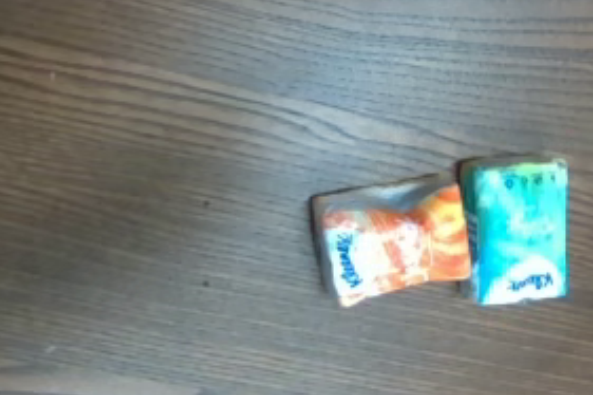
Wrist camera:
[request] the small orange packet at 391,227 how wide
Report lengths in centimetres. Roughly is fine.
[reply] 8 centimetres
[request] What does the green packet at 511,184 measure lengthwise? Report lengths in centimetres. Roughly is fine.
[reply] 8 centimetres
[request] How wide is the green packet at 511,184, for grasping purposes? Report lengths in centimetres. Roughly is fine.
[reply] 5 centimetres
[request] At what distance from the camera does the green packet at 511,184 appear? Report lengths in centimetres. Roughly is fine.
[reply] 35 centimetres
